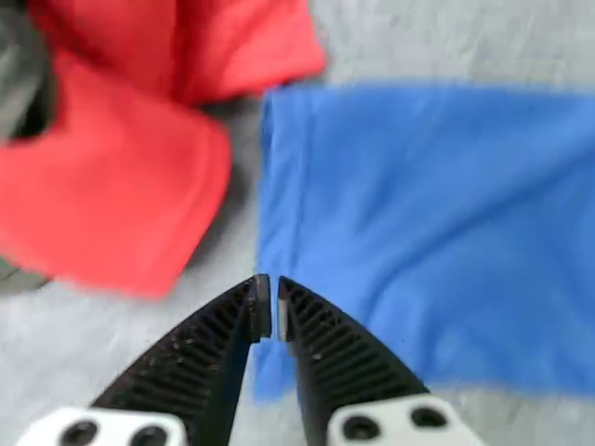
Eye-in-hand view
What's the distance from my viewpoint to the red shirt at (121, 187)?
150 millimetres
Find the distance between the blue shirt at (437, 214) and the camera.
213 millimetres
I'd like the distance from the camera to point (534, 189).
210 millimetres
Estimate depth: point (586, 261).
213 millimetres
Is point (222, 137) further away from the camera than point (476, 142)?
No
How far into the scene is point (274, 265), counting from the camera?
213 millimetres
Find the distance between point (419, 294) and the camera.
214 millimetres
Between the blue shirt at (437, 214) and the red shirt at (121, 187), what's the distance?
148 millimetres
